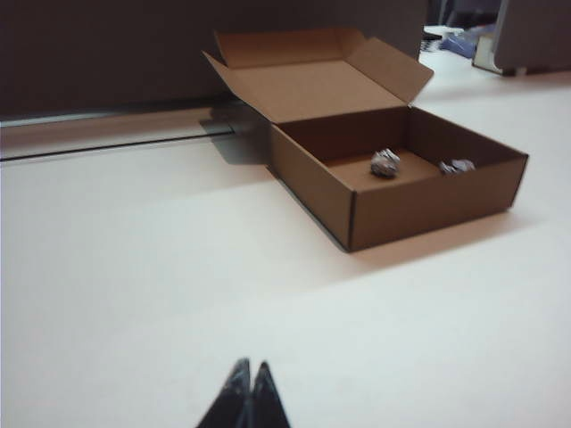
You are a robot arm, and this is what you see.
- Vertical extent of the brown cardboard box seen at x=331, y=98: 11.7 cm
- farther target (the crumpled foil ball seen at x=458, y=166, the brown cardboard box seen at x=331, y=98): the brown cardboard box
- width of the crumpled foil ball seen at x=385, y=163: 3.3 cm
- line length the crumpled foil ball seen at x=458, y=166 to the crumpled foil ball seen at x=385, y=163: 8.0 cm
